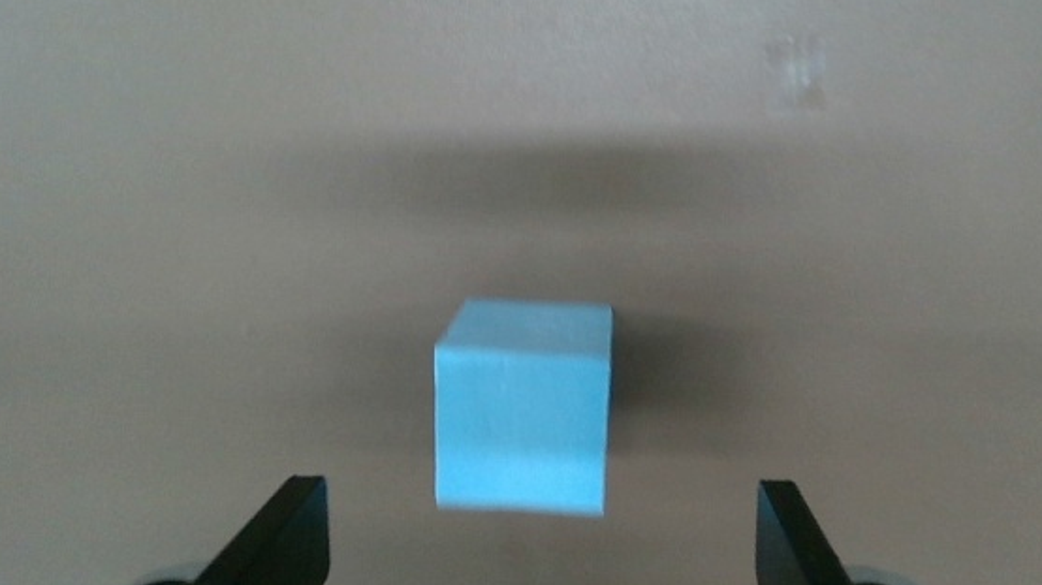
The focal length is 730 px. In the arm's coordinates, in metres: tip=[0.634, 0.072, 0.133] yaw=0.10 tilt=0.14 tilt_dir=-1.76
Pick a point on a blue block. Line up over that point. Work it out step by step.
Blue block: at (520, 365)
Going straight down, the gripper lands at: (567, 362)
Gap right in the image ≈ -0.015 m
Gap up in the image ≈ 0.000 m
Image right, in the arm's axes = (cos(yaw), sin(yaw)) = (cos(0.10), sin(0.10)) = (0.995, 0.100)
Image up, in the arm's axes = (-sin(yaw), cos(yaw)) = (-0.100, 0.995)
Move = gap right × image right + gap up × image up = -0.015 × (0.995, 0.100) + 0.000 × (-0.100, 0.995) = (-0.015, -0.002) m
Target = tip + move = (0.634, 0.072) + (-0.015, -0.002) = (0.619, 0.070) m
Distance to move = √((-0.015)² + (-0.002)²) = 0.015 m
Lined up before the move (within 0.02 m)? 0.015 < 0.02, so yes
